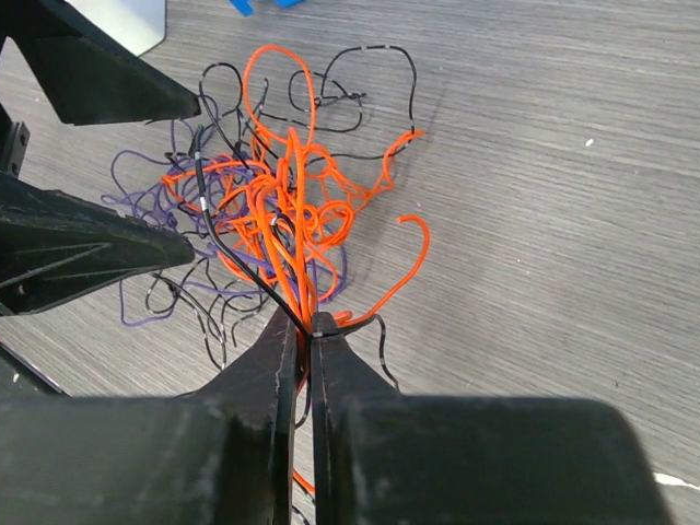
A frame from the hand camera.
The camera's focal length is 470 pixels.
<question>Distance of the surface at (223, 138) from the lens? (Unit: inches)</question>
<answer>12.7 in</answer>
<question>Distance of the surface at (86, 59) from camera < 13 in? Reply YES or NO.</question>
<answer>YES</answer>
<question>Compare the depth of the surface at (142, 42) and the surface at (410, 177); which is closer to the camera?</question>
<answer>the surface at (410, 177)</answer>
<question>Along the camera's viewing axis, how much farther is the surface at (494, 117) than the surface at (654, 490)? (Unit: inches)</question>
<answer>9.3 in</answer>
<question>i need the depth for the surface at (125, 128)
(Unit: inches)</question>
<answer>14.8 in</answer>
<question>Say how far the surface at (142, 42) is from the surface at (223, 138). (Unit: inches)</question>
<answer>5.0 in</answer>
<question>Determine the distance from the surface at (494, 117) to the surface at (410, 177). (Unit: inches)</question>
<answer>2.2 in</answer>
